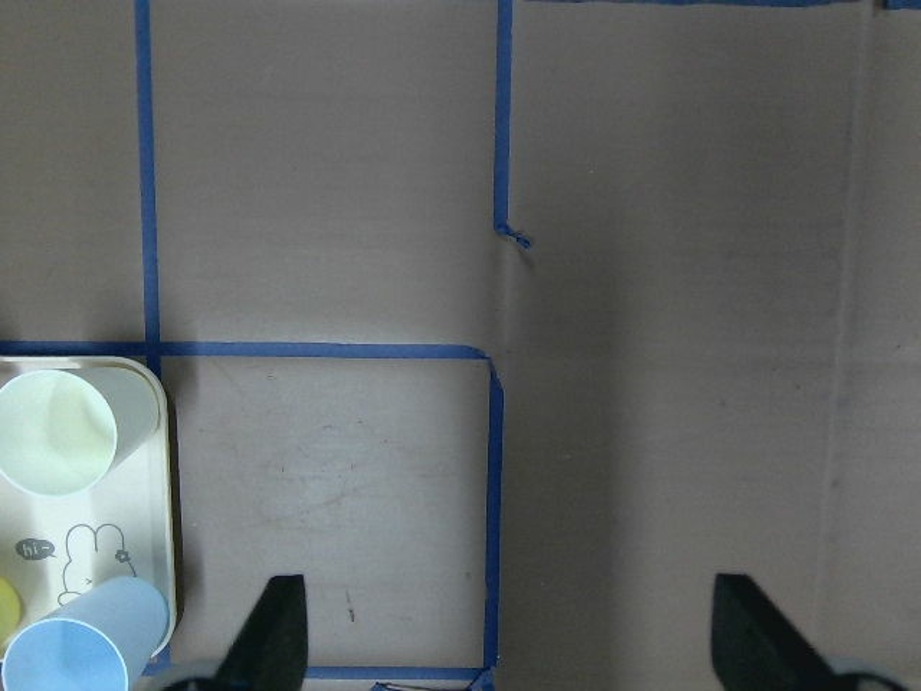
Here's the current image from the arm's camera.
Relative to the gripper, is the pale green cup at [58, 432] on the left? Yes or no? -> Yes
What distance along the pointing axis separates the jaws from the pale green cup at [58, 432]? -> 12.0 inches
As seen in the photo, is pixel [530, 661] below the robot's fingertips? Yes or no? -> Yes
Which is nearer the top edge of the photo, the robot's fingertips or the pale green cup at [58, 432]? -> The pale green cup at [58, 432]
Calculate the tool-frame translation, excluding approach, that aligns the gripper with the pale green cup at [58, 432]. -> Left: 11.7 inches, then down: 1.3 inches
